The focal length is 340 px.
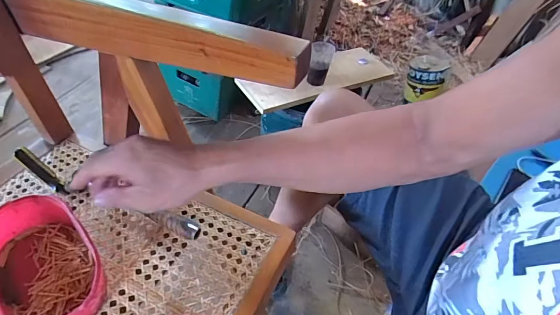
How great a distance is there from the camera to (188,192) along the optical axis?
13.04 inches

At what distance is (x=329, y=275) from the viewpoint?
0.96 m

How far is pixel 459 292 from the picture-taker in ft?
1.10

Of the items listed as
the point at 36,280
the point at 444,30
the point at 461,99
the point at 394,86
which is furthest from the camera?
the point at 444,30

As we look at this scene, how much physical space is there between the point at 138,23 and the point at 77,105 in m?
1.16

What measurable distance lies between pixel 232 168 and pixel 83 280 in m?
0.25

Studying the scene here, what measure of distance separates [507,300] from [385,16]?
2.53 metres

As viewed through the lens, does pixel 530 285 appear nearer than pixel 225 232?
Yes

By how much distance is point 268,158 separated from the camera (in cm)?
35.0

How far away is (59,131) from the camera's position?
557 mm

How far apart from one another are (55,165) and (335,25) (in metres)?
2.13

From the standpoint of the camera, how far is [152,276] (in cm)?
42.2

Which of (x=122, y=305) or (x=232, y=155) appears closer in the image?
(x=232, y=155)

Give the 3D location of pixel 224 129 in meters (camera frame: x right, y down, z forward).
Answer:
(-0.228, -0.112, 1.337)

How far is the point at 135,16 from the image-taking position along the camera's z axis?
358mm

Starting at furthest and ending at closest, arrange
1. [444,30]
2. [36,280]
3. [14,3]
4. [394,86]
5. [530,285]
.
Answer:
[444,30]
[394,86]
[14,3]
[36,280]
[530,285]

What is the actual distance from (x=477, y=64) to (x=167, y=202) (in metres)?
2.10

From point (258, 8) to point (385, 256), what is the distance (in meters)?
0.99

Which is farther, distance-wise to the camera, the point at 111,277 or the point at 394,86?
the point at 394,86

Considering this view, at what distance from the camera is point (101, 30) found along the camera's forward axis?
39.9 cm

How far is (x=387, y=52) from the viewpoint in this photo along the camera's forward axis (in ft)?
7.22

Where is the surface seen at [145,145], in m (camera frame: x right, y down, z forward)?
(-0.136, -0.012, 0.327)

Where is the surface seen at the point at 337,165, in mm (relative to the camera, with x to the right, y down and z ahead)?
(58, 8, 371)
